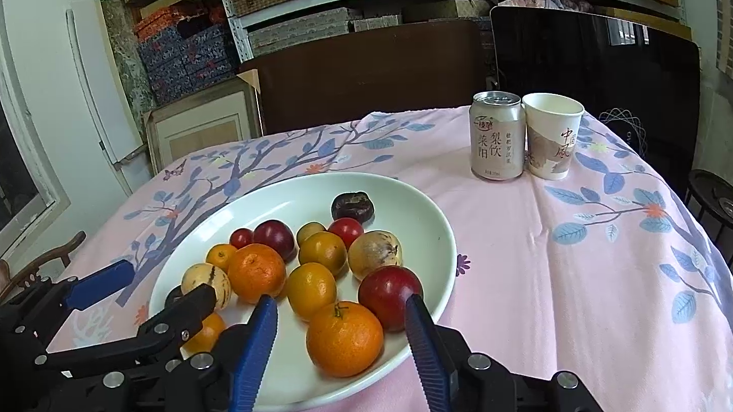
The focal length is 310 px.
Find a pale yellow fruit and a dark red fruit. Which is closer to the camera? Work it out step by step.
Pale yellow fruit: pixel (200, 274), depth ≈ 20.0 cm
Dark red fruit: pixel (386, 287), depth ≈ 17.9 cm
Compare the depths: 17.9 < 20.0
Closer: dark red fruit
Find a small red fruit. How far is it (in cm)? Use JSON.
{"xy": [347, 228], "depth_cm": 25.9}
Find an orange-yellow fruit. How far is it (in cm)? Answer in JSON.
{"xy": [257, 271], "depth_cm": 22.1}
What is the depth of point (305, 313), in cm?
20.3
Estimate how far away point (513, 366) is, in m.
0.157
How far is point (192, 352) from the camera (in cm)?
18.6
